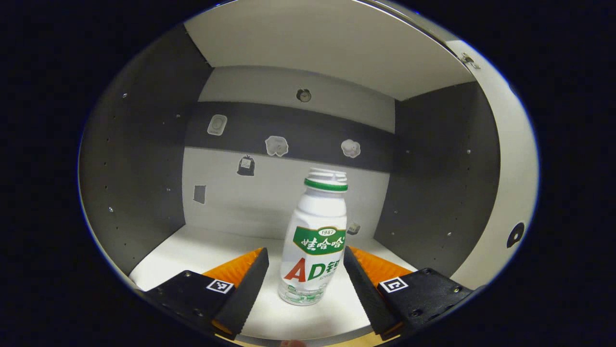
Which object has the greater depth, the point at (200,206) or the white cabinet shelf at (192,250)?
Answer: The point at (200,206).
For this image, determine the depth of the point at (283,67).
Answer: About 267 mm.
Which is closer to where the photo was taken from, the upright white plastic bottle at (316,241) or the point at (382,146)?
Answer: The upright white plastic bottle at (316,241).
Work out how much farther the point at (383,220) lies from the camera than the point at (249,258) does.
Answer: About 240 mm.
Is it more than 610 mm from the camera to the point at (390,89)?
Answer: No.
